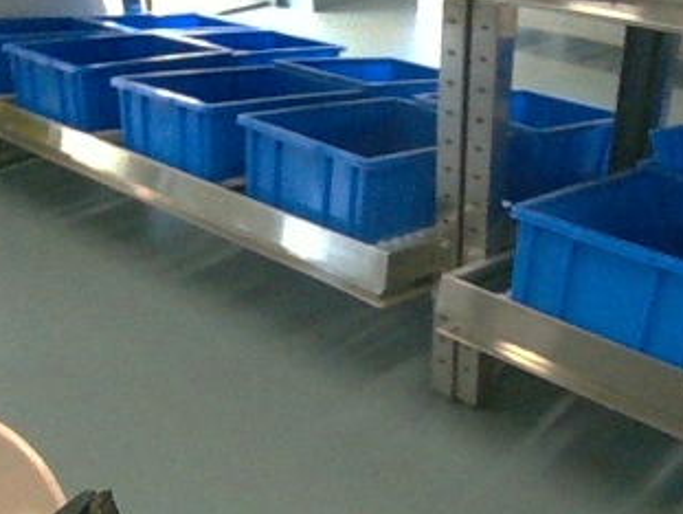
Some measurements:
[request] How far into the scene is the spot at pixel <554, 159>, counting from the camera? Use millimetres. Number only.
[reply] 1867
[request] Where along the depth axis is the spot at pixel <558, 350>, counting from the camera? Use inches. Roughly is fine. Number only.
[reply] 51
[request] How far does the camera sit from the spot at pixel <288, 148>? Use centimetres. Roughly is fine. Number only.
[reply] 161
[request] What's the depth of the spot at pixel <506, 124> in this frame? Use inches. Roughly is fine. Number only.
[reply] 56
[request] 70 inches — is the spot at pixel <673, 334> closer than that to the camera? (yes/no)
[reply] Yes.
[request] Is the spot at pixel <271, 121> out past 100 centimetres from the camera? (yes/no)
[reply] Yes.
